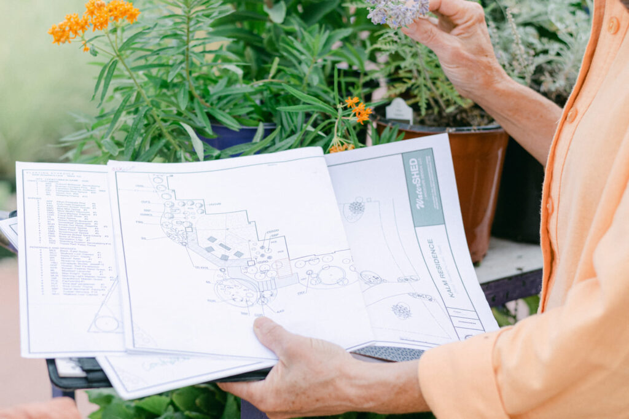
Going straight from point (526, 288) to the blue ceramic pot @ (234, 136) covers 0.501 meters.
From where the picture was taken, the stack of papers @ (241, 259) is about 0.842 meters away.
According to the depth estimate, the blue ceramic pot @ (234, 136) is 1.086 meters from the camera.
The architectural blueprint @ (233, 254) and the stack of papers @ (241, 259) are 0.011 meters apart.
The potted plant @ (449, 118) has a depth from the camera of 1.141 meters.
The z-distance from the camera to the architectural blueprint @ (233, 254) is 0.842 meters.
